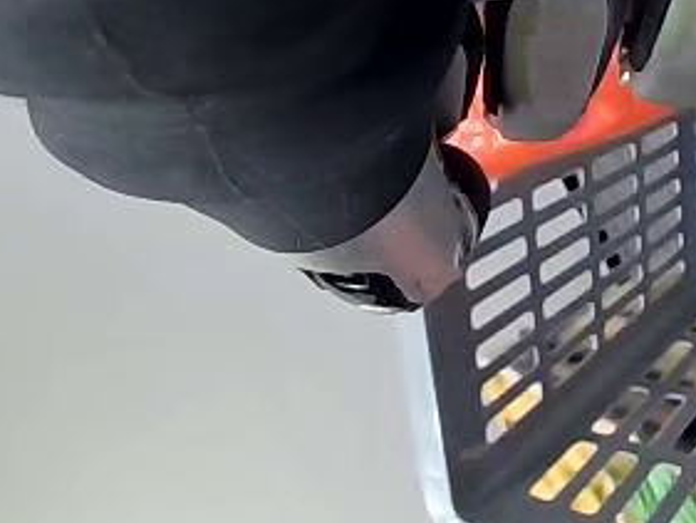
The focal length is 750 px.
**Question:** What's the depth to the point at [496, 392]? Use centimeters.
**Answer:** About 33.3 cm

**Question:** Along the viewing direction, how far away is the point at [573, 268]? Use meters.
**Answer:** About 0.333 m

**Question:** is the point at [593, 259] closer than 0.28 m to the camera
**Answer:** No

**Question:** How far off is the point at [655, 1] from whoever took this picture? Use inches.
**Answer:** About 3.5 in

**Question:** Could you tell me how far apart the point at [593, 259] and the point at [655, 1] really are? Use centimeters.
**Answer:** About 28.0 cm

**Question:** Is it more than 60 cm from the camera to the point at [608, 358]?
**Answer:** No

